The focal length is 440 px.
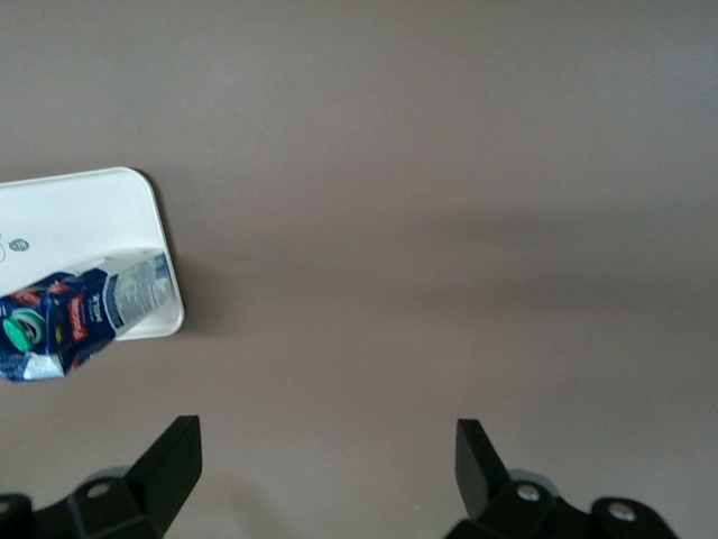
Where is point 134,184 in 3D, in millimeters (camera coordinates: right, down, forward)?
(-279, -106, 529)

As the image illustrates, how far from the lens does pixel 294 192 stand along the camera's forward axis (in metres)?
0.524

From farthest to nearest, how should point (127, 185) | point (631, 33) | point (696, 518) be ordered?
point (696, 518) > point (127, 185) > point (631, 33)

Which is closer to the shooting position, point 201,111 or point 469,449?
point 469,449

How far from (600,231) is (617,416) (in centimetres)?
26.4

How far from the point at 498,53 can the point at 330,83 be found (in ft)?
0.609

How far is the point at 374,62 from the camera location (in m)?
0.476

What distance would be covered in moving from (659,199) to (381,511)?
0.574 metres

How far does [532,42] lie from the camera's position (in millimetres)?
460

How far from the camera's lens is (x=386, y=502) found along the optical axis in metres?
0.656

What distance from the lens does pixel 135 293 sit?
0.493 m

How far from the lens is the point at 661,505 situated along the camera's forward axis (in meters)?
0.628

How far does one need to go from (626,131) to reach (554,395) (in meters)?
0.343

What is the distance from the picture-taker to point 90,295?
16.68 inches

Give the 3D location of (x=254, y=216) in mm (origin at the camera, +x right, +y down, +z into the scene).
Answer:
(-133, -68, 536)

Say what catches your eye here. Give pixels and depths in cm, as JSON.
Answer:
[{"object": "milk", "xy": [84, 316], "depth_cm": 41.6}, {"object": "tray", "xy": [91, 219], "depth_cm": 54.6}]

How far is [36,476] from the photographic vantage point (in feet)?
2.244

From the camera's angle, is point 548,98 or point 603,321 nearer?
point 548,98
